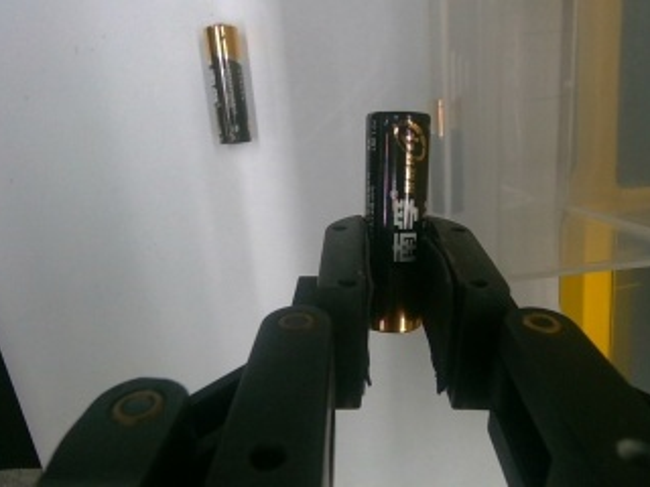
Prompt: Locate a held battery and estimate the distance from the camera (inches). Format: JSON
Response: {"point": [397, 216], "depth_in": 3.7}

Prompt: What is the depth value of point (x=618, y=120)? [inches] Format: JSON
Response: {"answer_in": 7.5}

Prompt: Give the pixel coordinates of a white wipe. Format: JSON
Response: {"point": null}

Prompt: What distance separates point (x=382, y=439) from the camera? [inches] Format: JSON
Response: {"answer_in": 10.2}

